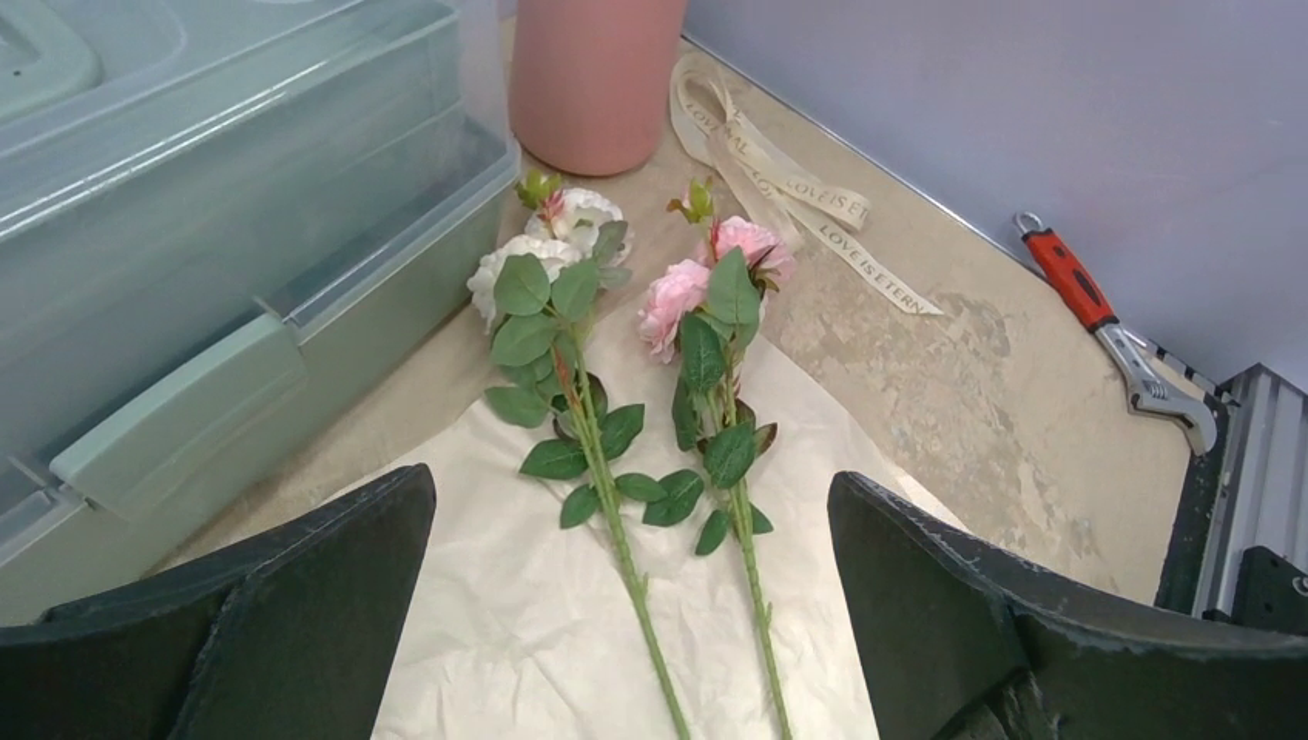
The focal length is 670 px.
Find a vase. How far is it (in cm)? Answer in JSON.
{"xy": [597, 50], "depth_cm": 44.2}
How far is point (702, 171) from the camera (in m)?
0.571
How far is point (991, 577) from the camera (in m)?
0.086
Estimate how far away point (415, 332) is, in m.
0.406
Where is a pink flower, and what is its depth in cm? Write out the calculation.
Position in the image: (679, 292)
Endpoints: (649, 343), (694, 260)
Apparent size = √((694 - 649)² + (343 - 260)²) = 94 px
Actual size ≈ 6.2 cm
Depth = focal length × actual size / apparent size = 670 × 6.2 / 94 = 44.2 cm
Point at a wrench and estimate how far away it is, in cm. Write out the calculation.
Position in the image: (1156, 400)
Endpoints: (1026, 245), (1206, 451)
Apparent size = √((1206 - 1026)² + (451 - 245)²) = 274 px
Actual size ≈ 22.5 cm
Depth = focal length × actual size / apparent size = 670 × 22.5 / 274 = 55.0 cm
